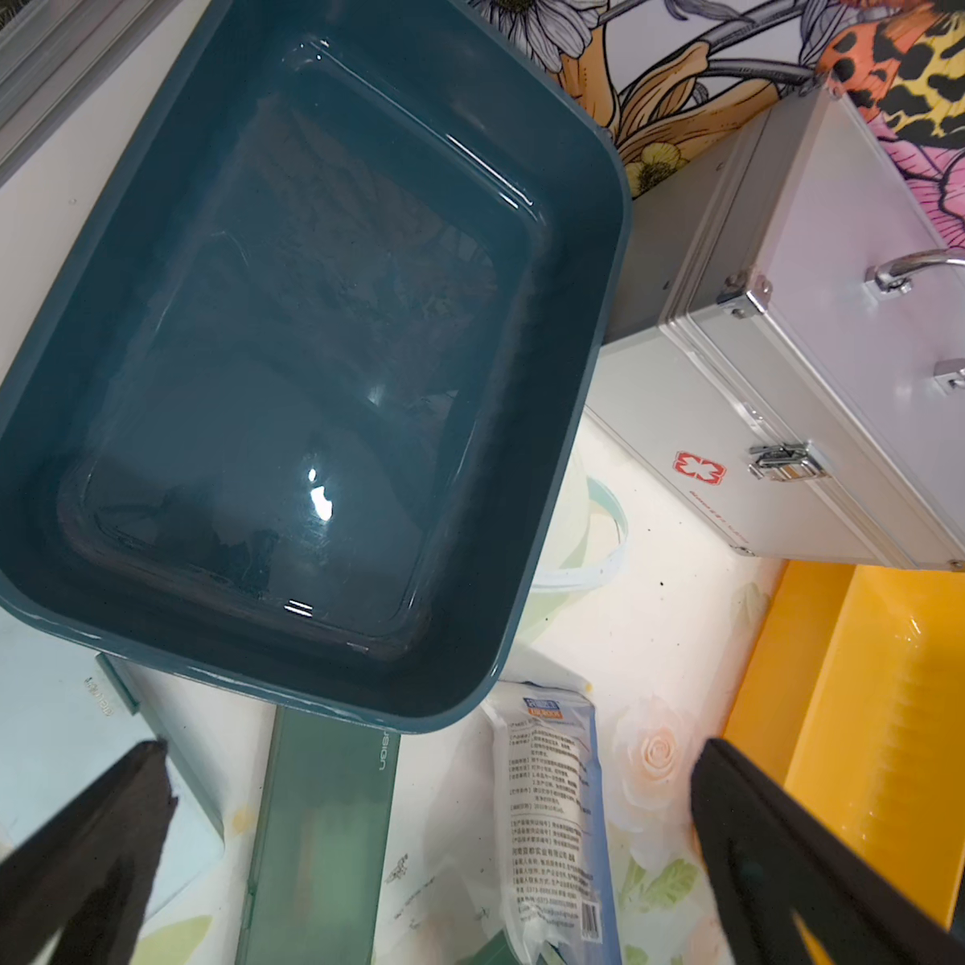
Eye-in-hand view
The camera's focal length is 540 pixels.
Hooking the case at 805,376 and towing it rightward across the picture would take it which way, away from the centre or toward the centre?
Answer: away from the centre
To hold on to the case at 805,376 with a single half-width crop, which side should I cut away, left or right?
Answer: left
